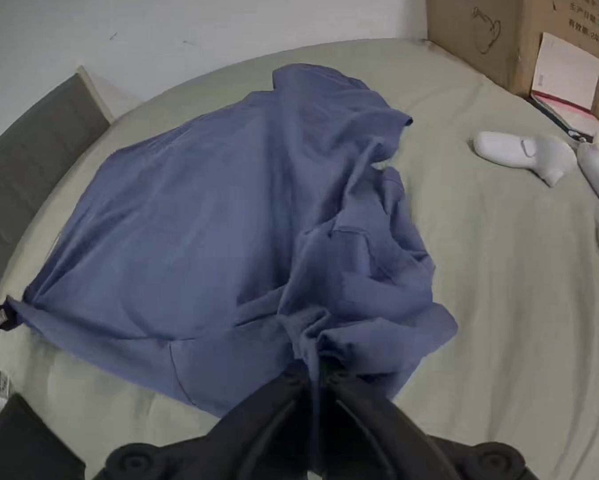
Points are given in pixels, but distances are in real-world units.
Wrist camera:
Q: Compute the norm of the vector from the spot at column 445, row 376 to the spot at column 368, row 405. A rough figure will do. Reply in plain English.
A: Roughly 94 mm.
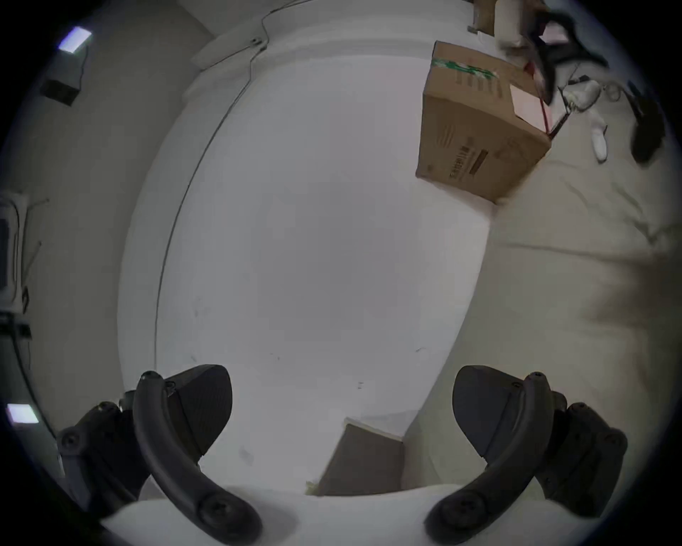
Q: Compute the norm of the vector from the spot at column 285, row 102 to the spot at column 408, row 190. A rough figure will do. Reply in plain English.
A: Roughly 1383 mm.
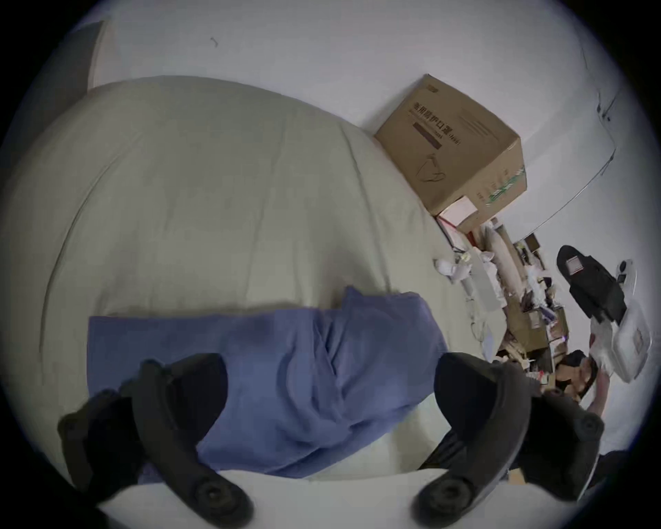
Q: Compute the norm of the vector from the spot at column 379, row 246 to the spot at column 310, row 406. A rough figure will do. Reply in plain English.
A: Roughly 291 mm.
